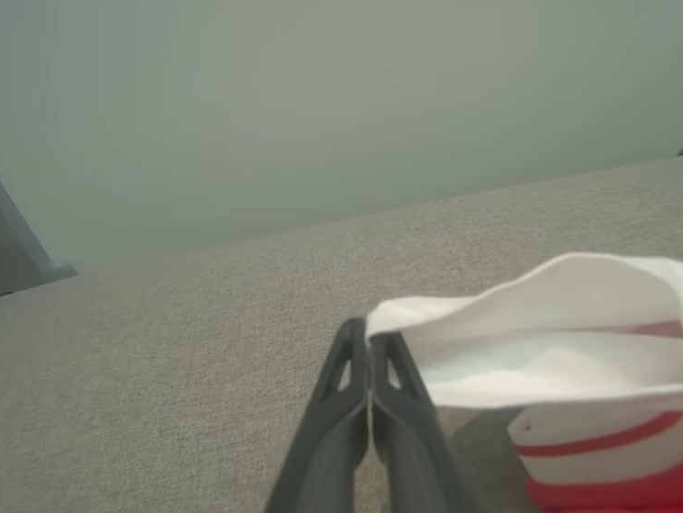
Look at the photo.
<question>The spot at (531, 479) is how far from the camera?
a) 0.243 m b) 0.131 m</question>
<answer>b</answer>
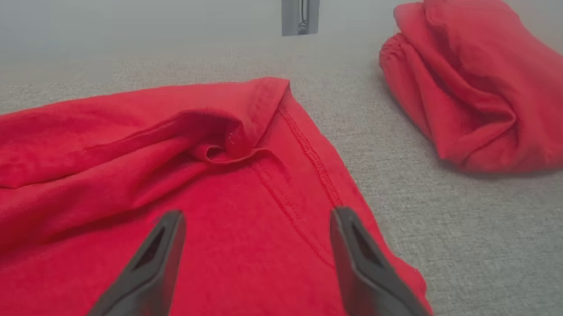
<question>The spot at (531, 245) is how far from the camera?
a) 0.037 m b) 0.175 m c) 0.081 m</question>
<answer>b</answer>
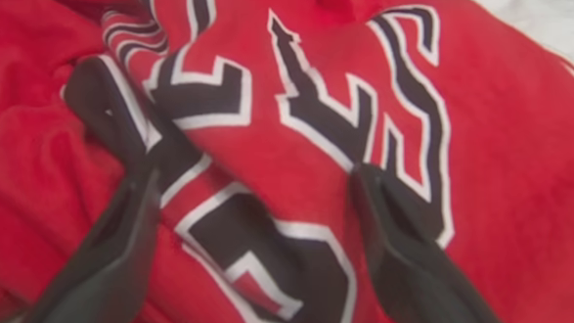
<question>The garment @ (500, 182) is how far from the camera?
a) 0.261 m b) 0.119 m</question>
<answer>b</answer>
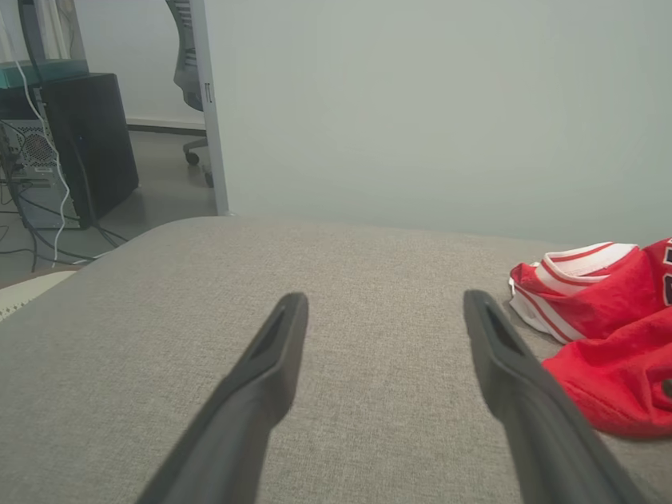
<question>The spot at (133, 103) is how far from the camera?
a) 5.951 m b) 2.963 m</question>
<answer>b</answer>
